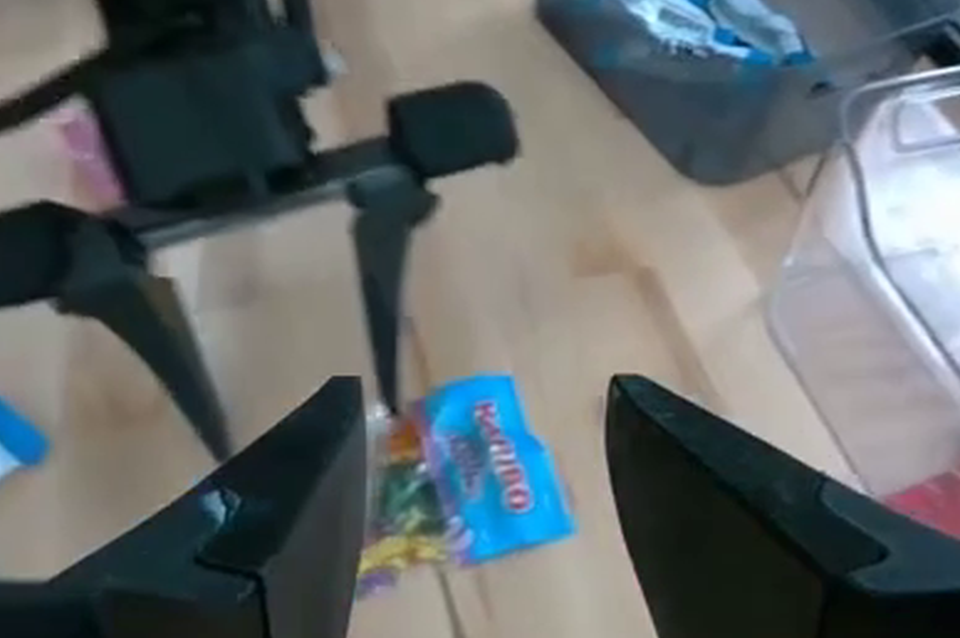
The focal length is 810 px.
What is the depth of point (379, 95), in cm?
44.0
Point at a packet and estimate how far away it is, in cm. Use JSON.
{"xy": [456, 473], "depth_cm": 30.4}
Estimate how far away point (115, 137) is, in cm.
23.6
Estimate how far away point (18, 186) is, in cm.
39.0
